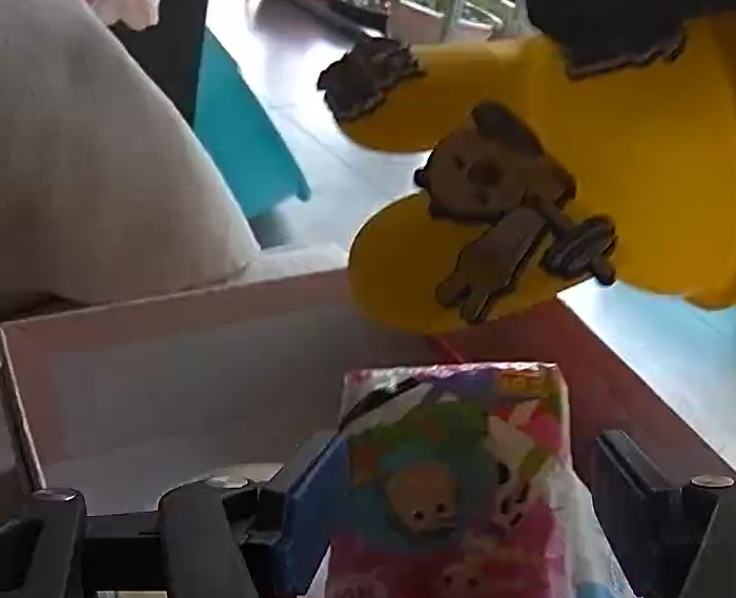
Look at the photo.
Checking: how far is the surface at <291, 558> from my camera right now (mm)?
About 101 mm
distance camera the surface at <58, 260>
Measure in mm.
About 280 mm
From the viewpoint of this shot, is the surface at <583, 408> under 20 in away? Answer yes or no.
Yes
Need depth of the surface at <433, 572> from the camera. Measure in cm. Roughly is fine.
About 12 cm
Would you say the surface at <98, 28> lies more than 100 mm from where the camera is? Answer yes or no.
Yes
